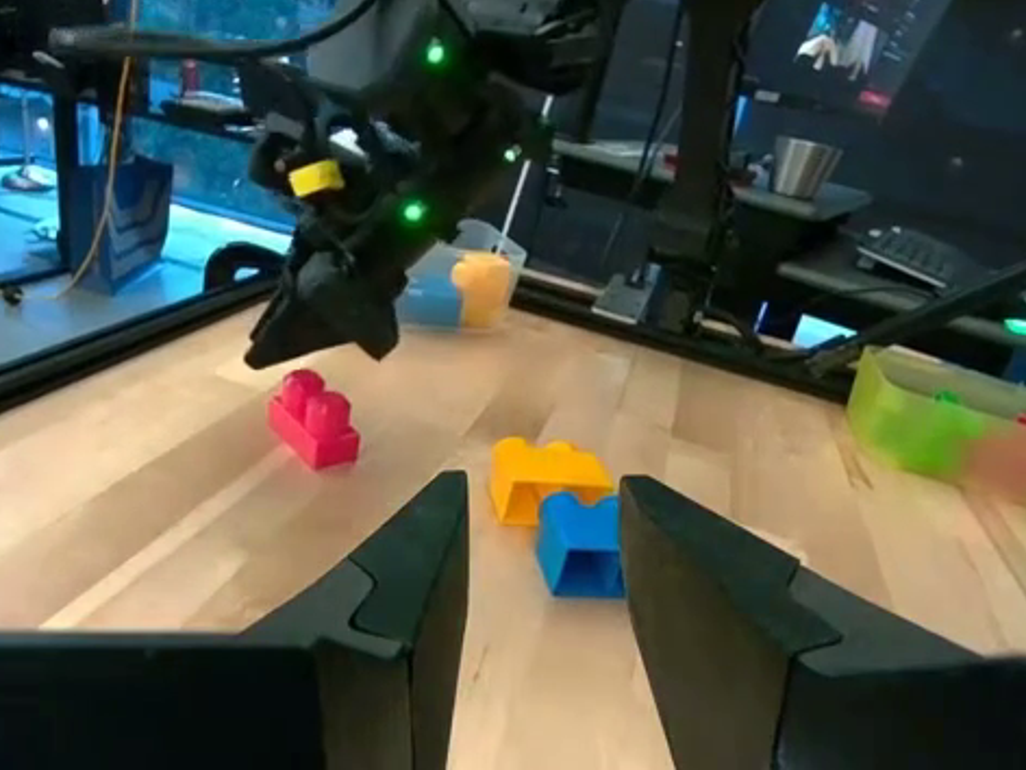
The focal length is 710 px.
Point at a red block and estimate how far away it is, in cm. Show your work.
Position in the image: (311, 414)
Endpoints: (280, 386), (354, 460)
Size in pixels = sqrt((354 - 280)^2 + (460 - 386)^2) = 105 px
True size ≈ 6.6 cm
Depth = focal length * true size / size in pixels = 710 * 6.6 / 105 = 44.6 cm
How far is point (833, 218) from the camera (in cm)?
101.6
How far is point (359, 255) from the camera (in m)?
0.392
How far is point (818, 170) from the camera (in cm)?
104.5
